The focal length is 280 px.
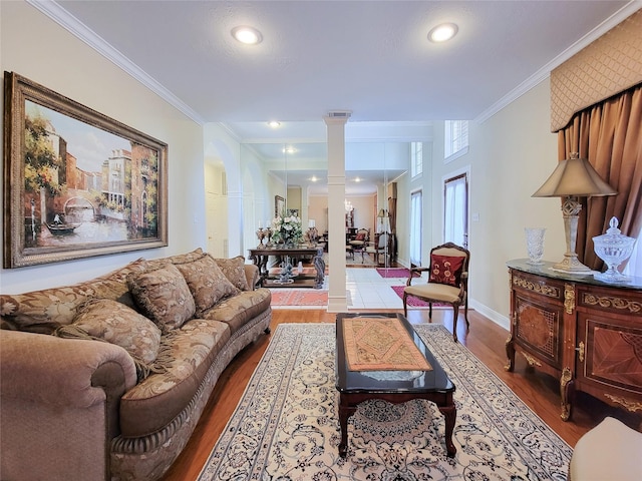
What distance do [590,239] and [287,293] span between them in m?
4.01

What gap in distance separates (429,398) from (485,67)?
283cm

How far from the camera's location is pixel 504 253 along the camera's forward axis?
3438 millimetres

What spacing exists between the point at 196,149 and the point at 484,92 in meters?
3.62

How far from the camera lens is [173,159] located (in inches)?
130

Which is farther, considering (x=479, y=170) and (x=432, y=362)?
(x=479, y=170)

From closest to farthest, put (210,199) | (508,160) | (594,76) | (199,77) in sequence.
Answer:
(594,76)
(199,77)
(508,160)
(210,199)

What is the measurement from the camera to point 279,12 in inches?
74.9

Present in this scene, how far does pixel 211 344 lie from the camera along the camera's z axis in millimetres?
1984

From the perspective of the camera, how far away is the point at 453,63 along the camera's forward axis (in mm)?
2506

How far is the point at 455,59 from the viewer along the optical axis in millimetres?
2441

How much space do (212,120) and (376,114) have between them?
7.58 feet

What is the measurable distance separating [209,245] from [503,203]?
618cm

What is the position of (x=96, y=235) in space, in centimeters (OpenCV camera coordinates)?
(-175, -4, 218)

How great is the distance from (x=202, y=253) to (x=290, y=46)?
228 cm

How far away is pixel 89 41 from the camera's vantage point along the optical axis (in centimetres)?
211

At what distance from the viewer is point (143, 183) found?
272cm

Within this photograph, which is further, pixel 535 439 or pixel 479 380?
pixel 479 380

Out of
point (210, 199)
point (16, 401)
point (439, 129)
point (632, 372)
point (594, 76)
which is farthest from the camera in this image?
point (210, 199)

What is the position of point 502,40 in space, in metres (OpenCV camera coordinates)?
(1.41, -1.56, 2.18)

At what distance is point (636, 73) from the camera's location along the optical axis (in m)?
1.84

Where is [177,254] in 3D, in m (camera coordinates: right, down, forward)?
(-1.74, 0.16, 3.38)

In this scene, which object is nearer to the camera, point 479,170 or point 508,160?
point 508,160
